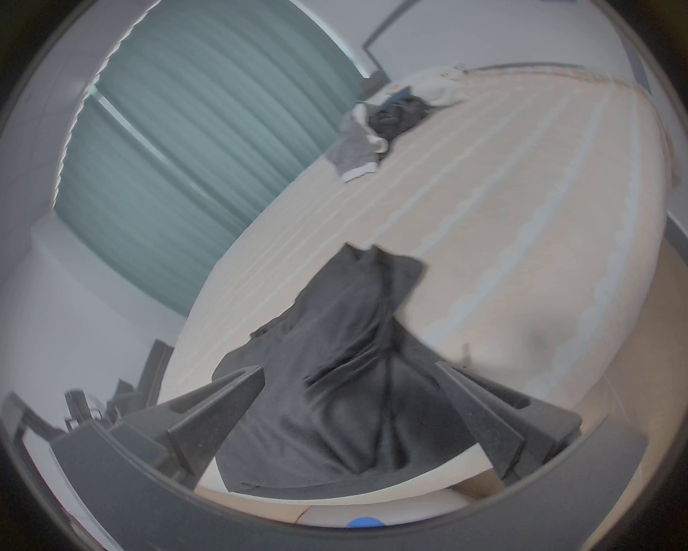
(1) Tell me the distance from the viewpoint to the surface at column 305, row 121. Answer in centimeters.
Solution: Around 122.4 centimeters.
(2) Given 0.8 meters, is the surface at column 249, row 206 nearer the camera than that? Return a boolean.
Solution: False
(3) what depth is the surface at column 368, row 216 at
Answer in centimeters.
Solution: Close to 28.2 centimeters.
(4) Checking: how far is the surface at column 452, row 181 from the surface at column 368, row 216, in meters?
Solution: I'd say 0.131 meters.
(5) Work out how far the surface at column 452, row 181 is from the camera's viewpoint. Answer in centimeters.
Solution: About 20.8 centimeters from the camera.
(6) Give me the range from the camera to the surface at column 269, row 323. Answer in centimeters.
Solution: Somewhere near 26.1 centimeters.
